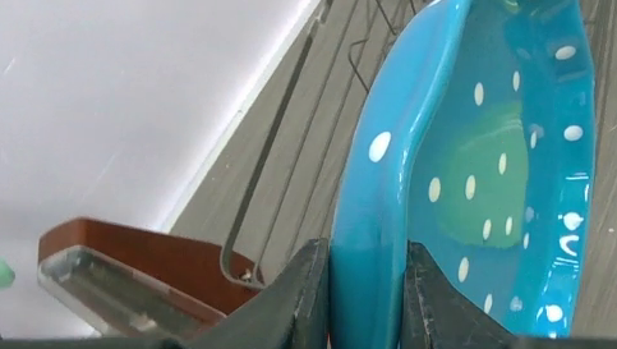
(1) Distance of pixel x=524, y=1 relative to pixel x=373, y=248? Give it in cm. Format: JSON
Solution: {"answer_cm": 12.1}
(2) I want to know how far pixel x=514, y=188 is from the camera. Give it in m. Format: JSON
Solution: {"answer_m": 0.214}
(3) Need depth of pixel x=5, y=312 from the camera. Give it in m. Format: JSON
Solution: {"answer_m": 0.538}
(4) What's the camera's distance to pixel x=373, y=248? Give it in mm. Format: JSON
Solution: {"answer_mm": 116}
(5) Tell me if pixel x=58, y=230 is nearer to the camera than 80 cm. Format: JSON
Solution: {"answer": true}
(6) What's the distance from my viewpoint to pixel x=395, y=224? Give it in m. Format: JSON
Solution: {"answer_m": 0.113}
